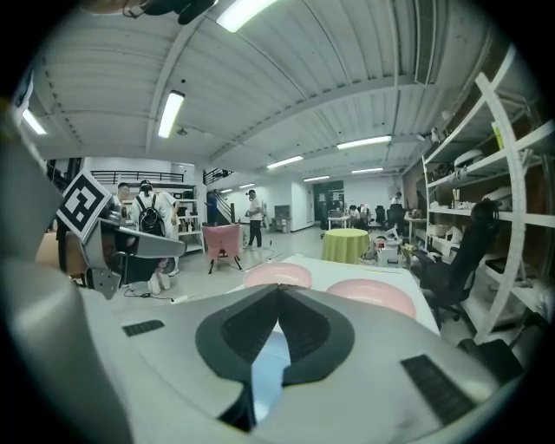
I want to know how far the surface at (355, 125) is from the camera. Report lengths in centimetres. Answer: The surface at (355, 125) sits about 228 cm away.
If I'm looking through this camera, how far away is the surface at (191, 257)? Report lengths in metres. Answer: 2.89 m, roughly.
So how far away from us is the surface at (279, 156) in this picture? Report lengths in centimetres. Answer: Close to 422 cm.
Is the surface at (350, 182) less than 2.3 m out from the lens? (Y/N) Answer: N
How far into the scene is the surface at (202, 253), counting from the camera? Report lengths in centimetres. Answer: Around 316 cm.
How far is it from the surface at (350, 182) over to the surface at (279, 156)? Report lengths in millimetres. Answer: I'd say 3438 mm.
